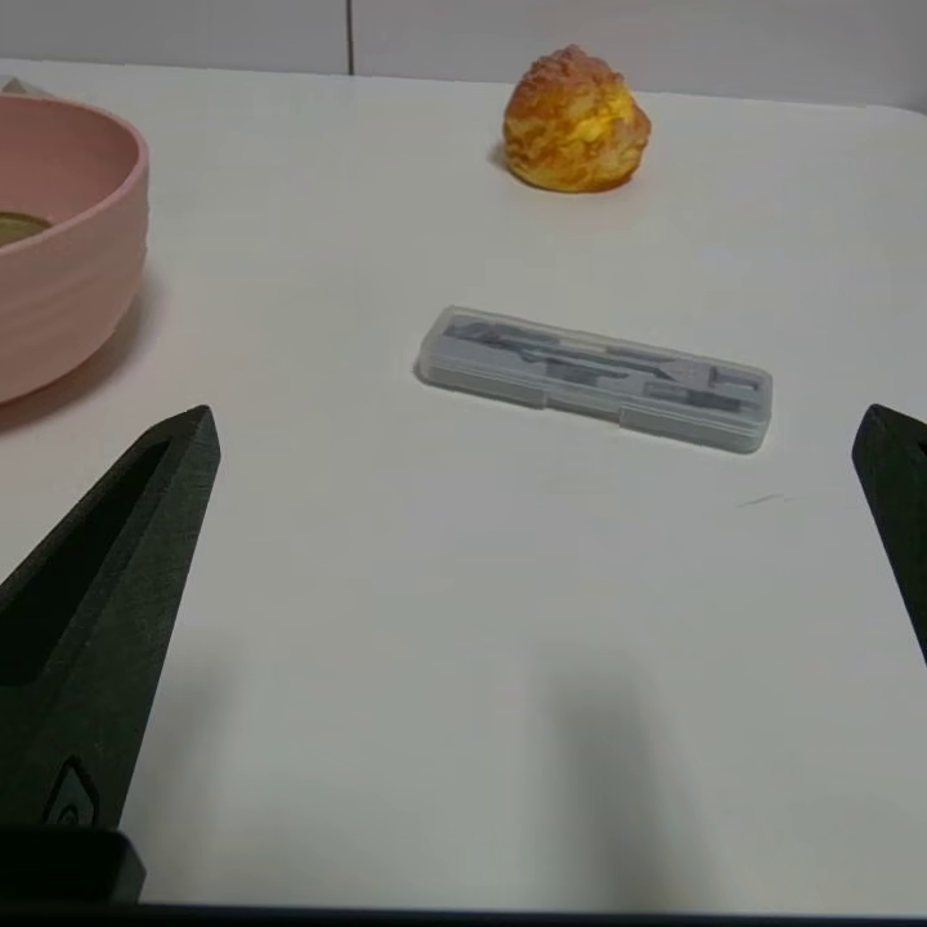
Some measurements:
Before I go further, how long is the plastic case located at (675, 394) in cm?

Around 12.8 cm long.

